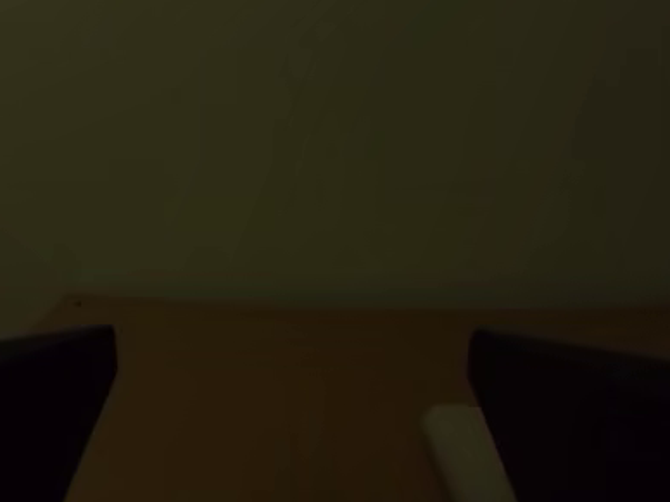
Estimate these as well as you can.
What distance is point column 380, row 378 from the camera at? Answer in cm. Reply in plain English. 42.7 cm or so.
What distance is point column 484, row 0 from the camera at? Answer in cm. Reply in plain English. 52.8 cm or so.
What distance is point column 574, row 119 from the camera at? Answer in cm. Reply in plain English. 56.5 cm or so.
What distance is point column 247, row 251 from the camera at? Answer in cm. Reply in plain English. 58.6 cm or so.
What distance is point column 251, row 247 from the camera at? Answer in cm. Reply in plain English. 58.5 cm or so.
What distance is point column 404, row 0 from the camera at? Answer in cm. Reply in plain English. 52.5 cm or so.
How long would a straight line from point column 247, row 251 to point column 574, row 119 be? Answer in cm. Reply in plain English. 35.6 cm
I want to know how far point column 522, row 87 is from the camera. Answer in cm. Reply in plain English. Close to 55.4 cm.
